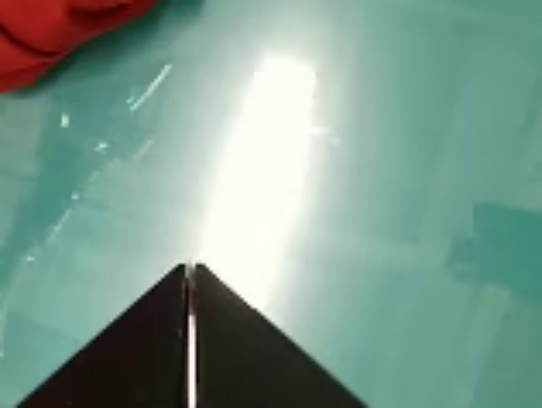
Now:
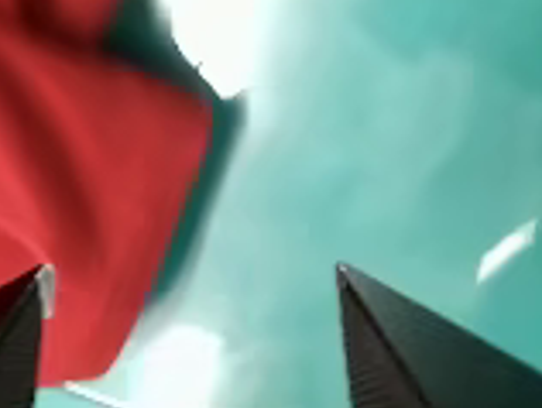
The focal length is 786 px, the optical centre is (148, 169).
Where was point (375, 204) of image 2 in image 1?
out of view
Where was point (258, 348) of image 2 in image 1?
out of view
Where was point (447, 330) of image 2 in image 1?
on the gripper
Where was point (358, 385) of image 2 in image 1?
on the gripper
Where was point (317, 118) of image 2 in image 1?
out of view
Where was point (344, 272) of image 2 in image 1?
on the gripper
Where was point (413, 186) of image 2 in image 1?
out of view
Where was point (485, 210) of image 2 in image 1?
out of view
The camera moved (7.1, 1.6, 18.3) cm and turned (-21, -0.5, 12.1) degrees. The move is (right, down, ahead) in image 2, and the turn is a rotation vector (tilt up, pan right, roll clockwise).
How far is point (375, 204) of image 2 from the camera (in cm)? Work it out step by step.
In image 1: out of view, so can't triangulate
Depth: about 26.2 cm
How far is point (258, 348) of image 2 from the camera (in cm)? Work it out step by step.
In image 1: out of view, so can't triangulate
Depth: about 30.9 cm
